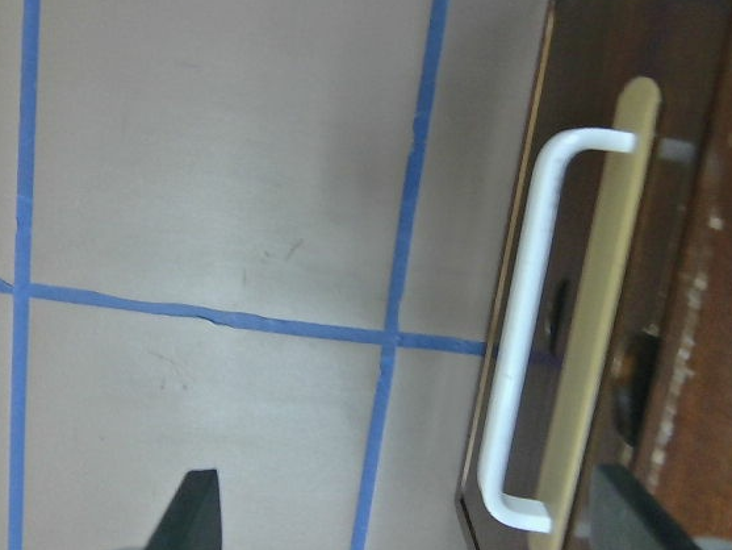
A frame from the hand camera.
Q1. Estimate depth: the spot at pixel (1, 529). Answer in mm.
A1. 430mm

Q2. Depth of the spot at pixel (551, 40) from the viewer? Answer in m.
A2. 0.354m

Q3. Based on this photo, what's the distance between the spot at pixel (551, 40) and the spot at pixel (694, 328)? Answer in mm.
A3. 225mm

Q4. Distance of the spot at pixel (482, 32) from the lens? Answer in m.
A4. 0.369m

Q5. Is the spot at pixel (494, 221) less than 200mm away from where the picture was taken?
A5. No

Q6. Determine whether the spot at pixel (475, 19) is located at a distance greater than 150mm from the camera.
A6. Yes

